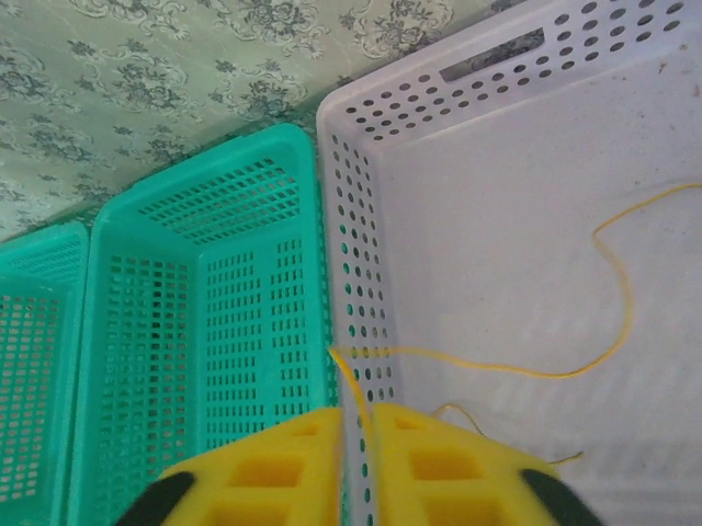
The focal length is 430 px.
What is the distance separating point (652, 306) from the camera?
261 mm

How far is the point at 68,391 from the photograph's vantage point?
1.269 feet

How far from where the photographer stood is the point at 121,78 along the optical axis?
292mm

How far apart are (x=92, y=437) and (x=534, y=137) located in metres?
0.438

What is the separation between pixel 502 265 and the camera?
31.1 centimetres

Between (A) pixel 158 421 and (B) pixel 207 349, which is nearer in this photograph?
(A) pixel 158 421

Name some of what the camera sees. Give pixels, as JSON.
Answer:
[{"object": "yellow cable", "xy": [493, 367]}]

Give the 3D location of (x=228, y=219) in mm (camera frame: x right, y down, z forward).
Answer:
(-120, -43, 416)

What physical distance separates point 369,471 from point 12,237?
513 millimetres

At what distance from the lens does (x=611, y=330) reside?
0.885ft

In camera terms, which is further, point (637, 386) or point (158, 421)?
point (158, 421)

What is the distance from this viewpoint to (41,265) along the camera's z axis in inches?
20.87

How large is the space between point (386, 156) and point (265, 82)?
0.389 ft

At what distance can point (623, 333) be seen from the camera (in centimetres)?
26.6

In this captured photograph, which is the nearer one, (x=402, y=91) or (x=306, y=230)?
(x=306, y=230)

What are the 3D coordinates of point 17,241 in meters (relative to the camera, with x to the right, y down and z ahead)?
(-0.390, -0.026, 0.492)

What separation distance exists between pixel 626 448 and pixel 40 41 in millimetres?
431

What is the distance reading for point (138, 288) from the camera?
42.4cm
